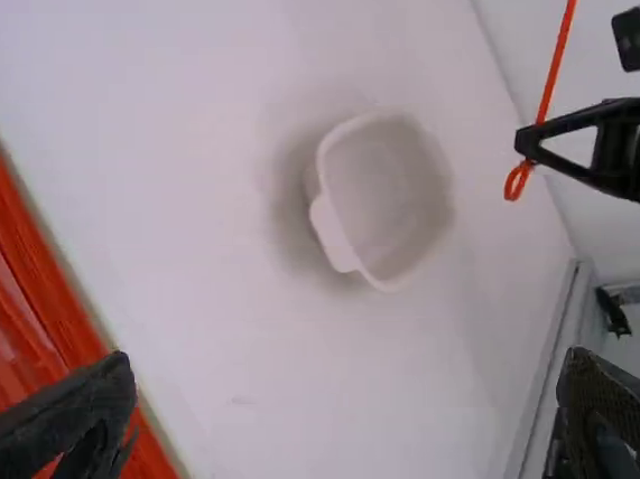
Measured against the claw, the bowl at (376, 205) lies right.
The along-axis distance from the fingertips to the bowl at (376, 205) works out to 12.9 in.
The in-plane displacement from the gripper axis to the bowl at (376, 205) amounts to 1.2 in right and 4.4 in down.
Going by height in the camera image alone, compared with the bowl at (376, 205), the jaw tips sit lower.
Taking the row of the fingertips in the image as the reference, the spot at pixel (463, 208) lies above it.
